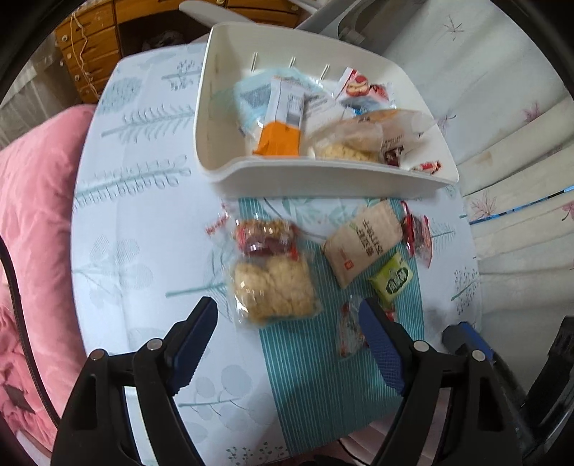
[request] Is the red-ended dark snack packet at x=418, y=233 nearer to the camera than the round table at x=125, y=251, or the other way round?
[reply] The round table
[request] Need the farther of the small red candy packet at x=349, y=329 and the white bin at x=323, y=176 from the camera.
[reply] The small red candy packet
[request] From the camera, how far is the point at x=447, y=170? Measure in inches. Don't use digits.
[reply] Nine inches
[request] The green packet at x=390, y=280 nearer to the lens than the point at x=364, y=168?
[reply] No
